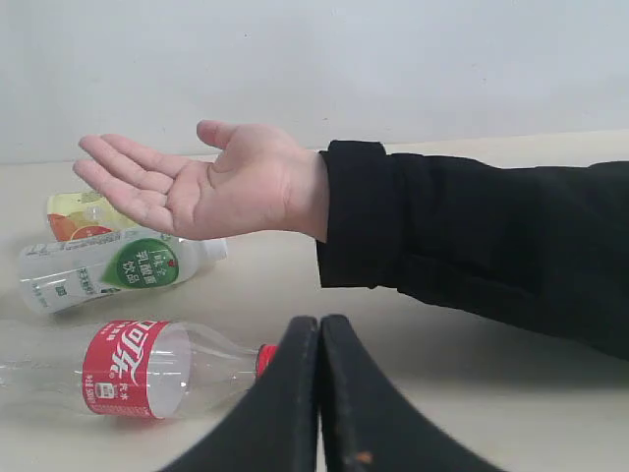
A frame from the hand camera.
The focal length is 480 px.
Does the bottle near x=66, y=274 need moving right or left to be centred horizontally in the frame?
right
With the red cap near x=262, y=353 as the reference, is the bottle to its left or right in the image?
left
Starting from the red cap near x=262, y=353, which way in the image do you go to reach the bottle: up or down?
up
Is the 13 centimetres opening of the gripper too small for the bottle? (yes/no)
no
